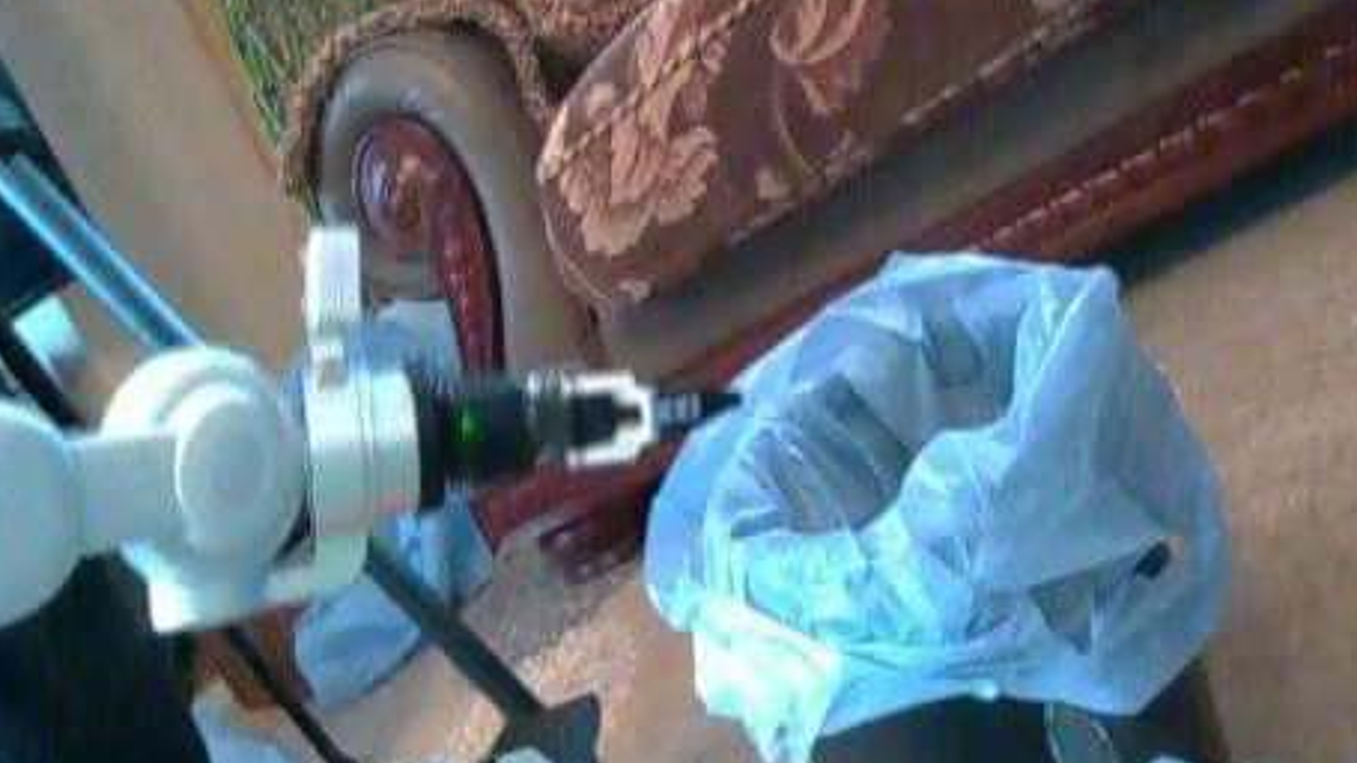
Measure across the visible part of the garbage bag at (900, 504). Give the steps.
Real size ≈ 31.6 cm
Opposite edges: (648, 548), (1203, 453)
Apparent size = √((1203 − 648)² + (548 − 453)²) = 563 px
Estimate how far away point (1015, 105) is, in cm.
104.2
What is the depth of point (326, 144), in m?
1.220
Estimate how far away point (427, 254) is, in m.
1.242
